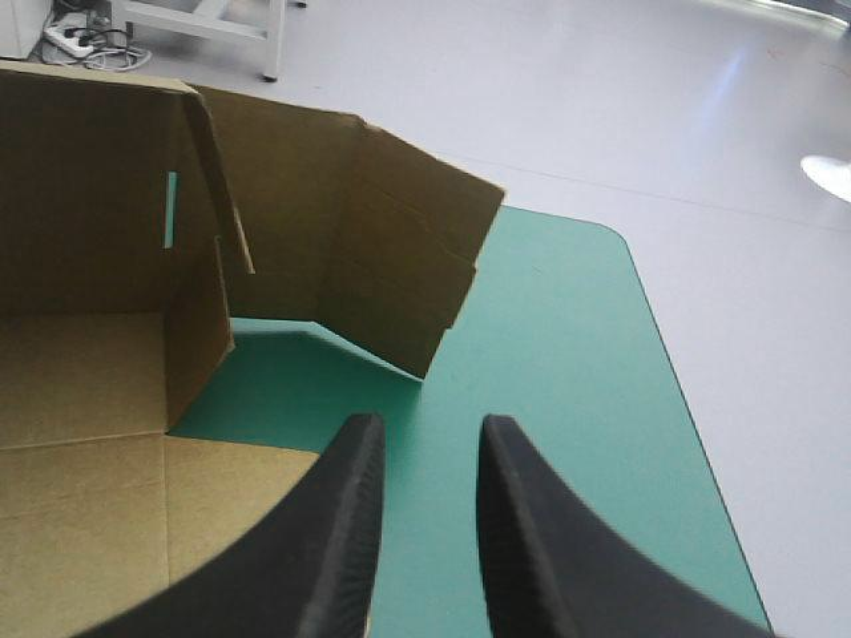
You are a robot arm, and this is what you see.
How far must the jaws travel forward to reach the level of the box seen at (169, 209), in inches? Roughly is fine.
12 inches

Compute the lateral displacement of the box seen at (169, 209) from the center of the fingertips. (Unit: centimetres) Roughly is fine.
left by 16 centimetres

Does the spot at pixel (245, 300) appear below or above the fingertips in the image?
above

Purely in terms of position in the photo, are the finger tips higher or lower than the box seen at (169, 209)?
lower

